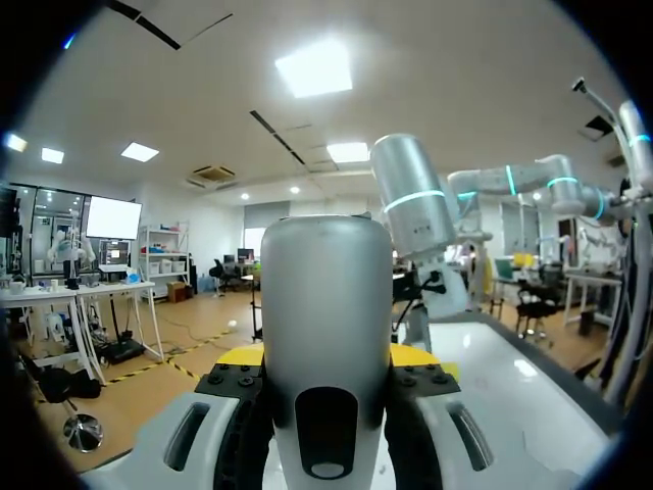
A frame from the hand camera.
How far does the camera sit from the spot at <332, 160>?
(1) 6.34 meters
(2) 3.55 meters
(2) 3.55 meters
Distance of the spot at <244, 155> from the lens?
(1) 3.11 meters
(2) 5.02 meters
(1) 3.11 meters
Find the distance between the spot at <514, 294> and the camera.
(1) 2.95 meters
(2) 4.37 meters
(1) 2.95 meters
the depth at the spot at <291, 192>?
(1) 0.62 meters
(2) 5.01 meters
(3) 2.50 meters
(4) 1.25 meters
(2) 5.01 meters
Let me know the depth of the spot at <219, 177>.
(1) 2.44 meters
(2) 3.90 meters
(2) 3.90 meters
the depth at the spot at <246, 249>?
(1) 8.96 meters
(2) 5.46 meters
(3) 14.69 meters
(2) 5.46 meters
